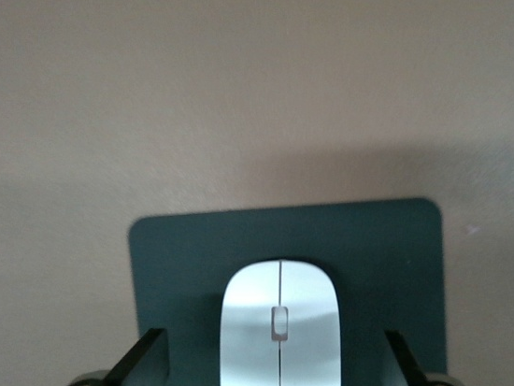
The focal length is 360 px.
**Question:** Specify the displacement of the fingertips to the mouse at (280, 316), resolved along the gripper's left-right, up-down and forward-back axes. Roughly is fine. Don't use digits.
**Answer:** Right by two millimetres; up by twelve millimetres; forward by eleven millimetres.

